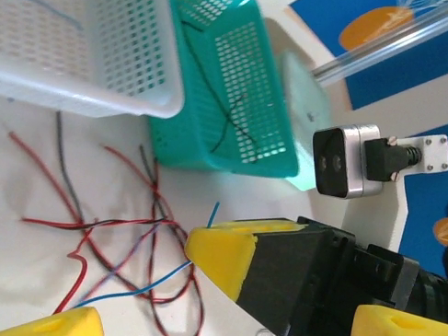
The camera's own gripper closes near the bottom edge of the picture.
How far left or right should I steer the arm to line up with the adjacent white basket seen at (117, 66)?
1. 12.8 centimetres left
2. 12.8 centimetres right
-> 1
Teleop check — nudging the hand 20 centimetres forward, would it still be short of the adjacent white basket?
1. Yes
2. No
-> 1
What vertical jog, in the tool frame, puts the fingertips in line with the adjacent white basket?
-> 1.8 centimetres up
